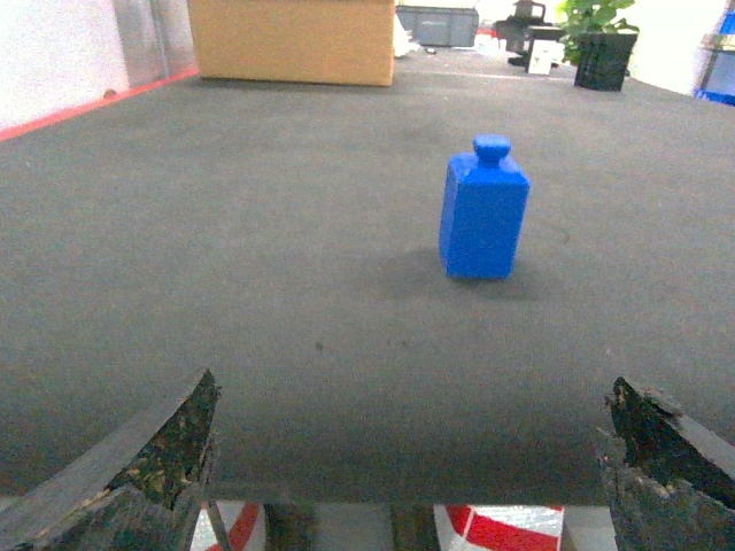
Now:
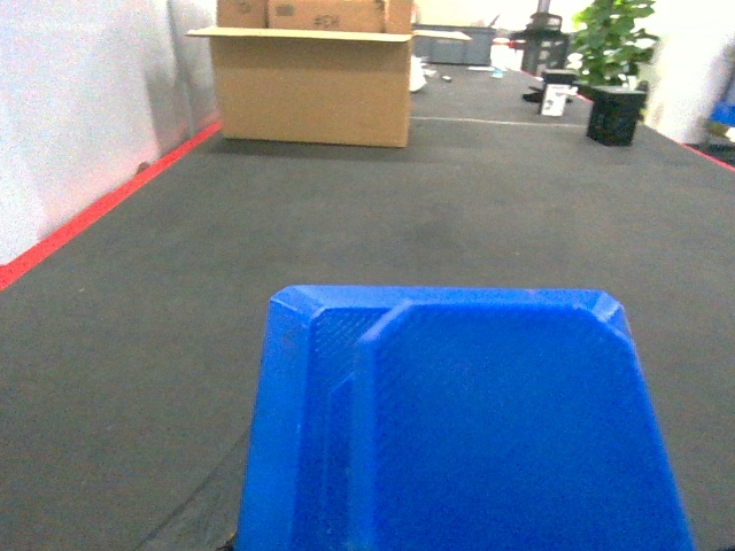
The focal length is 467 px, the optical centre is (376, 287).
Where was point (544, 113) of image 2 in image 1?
[531, 71]
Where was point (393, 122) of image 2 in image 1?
[377, 57]
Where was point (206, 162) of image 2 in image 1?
[180, 91]
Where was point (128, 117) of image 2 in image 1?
[94, 34]
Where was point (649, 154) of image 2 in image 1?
[640, 95]
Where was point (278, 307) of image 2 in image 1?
moved
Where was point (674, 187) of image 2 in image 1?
[667, 114]
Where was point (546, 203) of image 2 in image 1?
[537, 120]
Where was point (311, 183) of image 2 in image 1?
[291, 104]
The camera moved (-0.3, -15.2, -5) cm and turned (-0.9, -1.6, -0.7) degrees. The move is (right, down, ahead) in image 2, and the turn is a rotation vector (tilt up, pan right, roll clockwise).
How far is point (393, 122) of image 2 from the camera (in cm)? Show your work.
Match in image 1: (377, 57)
Lens distortion: small
Corrected for the turn = (377, 57) rotated by (0.9, 1.6, 0.7) degrees = (393, 48)
Parallax in y = 48 - 122 = -74 px
Pixels from centre = 48 - 287 = -239 px
Depth = (focal length * move down - pixels from centre * move ahead) / parallax = (467 * (-15.2) - (-239) * (-5)) / (-74) = (-7098.4 - 1195) / (-74) = -8293.4 / (-74) = 112.1 cm
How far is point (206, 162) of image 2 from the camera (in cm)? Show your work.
Match in image 1: (180, 91)
Lens distortion: small
Corrected for the turn = (180, 91) rotated by (0.9, 1.6, 0.7) degrees = (196, 82)
Parallax in y = 82 - 162 = -80 px
Pixels from centre = 82 - 287 = -205 px
Depth = (focal length * move down - pixels from centre * move ahead) / parallax = (467 * (-15.2) - (-205) * (-5)) / (-80) = (-7098.4 - 1025) / (-80) = -8123.4 / (-80) = 101.5 cm
